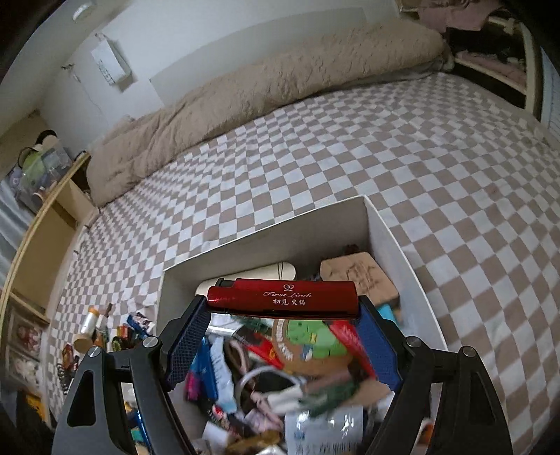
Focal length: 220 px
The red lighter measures 20 mm across.
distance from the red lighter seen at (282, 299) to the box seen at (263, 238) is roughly 137 mm
